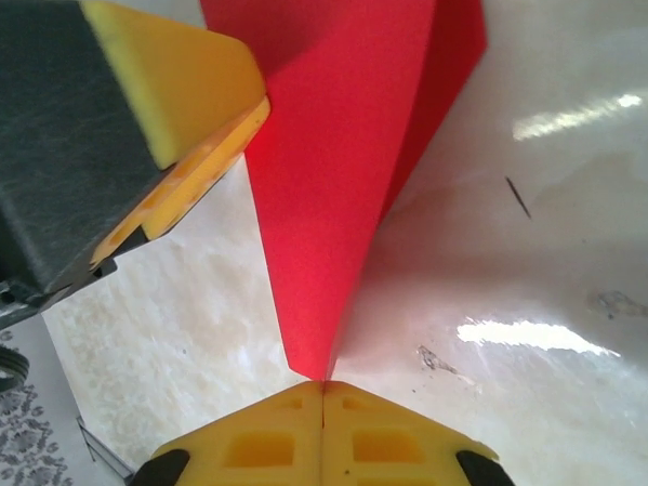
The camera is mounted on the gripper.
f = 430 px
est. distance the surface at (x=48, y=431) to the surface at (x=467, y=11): 69.4 centimetres.
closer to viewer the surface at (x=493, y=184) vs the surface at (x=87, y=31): The surface at (x=87, y=31).
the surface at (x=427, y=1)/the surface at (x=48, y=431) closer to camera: The surface at (x=427, y=1).
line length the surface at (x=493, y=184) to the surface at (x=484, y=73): 2.5 centimetres.
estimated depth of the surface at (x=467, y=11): 8.9 centimetres.
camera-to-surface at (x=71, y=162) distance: 7.5 centimetres.
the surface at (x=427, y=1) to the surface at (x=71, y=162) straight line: 8.0 centimetres.
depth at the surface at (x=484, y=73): 9.3 centimetres.
